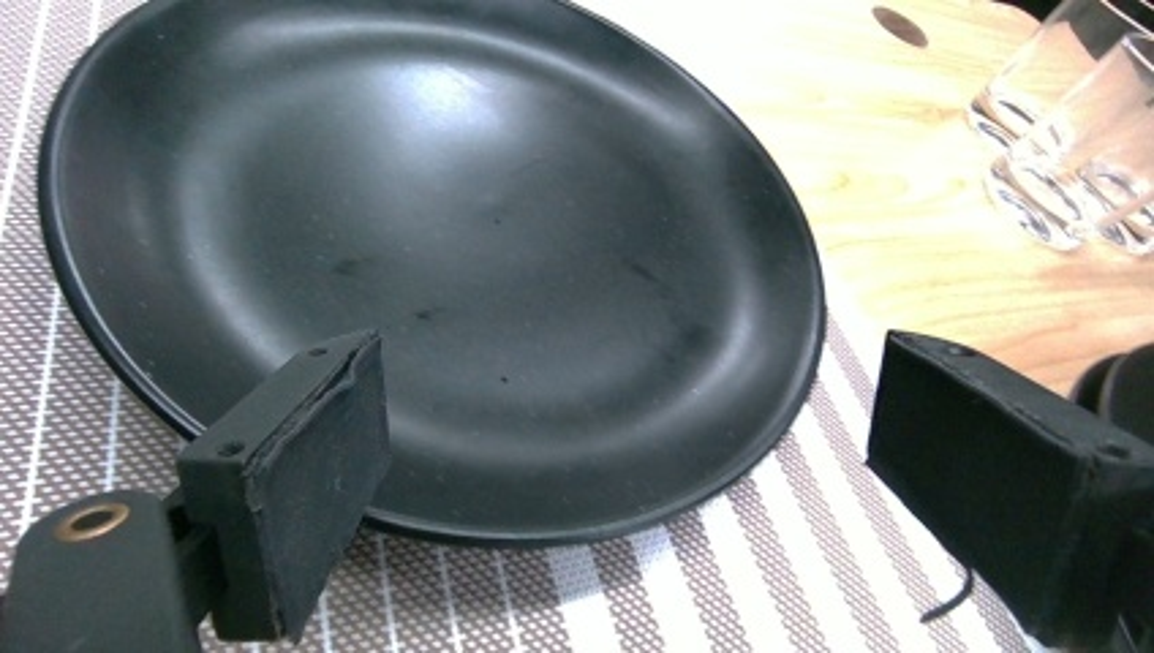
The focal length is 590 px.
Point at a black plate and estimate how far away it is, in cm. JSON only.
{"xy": [447, 172], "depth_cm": 19.3}
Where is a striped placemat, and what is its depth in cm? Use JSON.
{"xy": [798, 567], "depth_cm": 16.3}
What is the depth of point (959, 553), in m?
0.07
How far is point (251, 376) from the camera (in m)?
0.13
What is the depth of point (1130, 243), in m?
0.34
